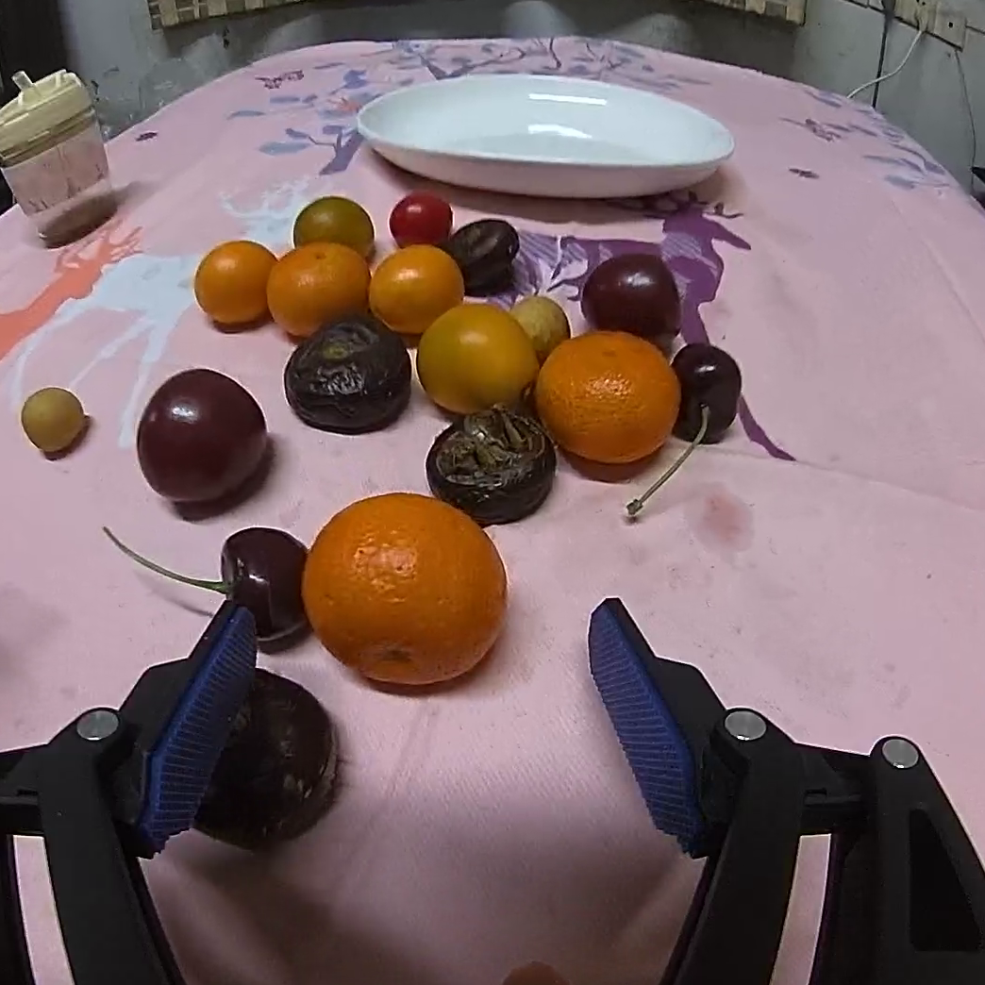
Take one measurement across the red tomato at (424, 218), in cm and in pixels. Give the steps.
Actual span ≈ 3.0 cm
Endpoints: (388, 220), (452, 217)
Span in the image = √((452 − 388)² + (220 − 217)²) = 64 px
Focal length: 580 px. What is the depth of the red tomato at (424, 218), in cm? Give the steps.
Distance from the camera = focal length × actual span / span in the image = 580 × 3.0 / 64 = 27.2 cm
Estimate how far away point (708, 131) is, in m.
0.331
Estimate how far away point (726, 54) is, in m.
0.842
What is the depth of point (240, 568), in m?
0.137
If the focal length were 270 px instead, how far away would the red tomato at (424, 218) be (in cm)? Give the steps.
Distance from the camera = focal length × actual span / span in the image = 270 × 3.0 / 64 = 12.7 cm
